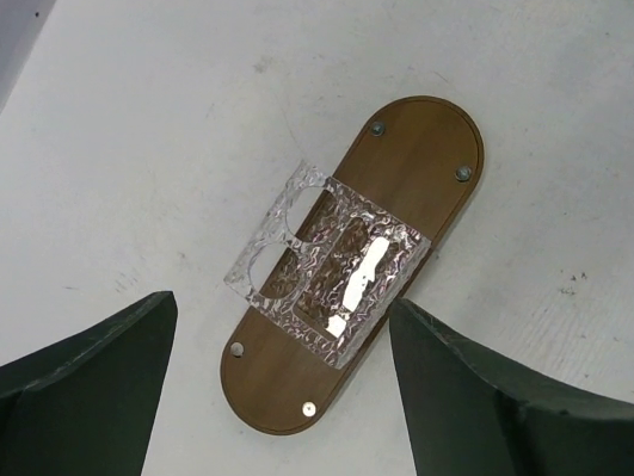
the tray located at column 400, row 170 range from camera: 0.377 meters
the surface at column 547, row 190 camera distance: 0.375 meters
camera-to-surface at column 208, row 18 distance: 0.459 meters
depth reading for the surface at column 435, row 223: 0.367 meters
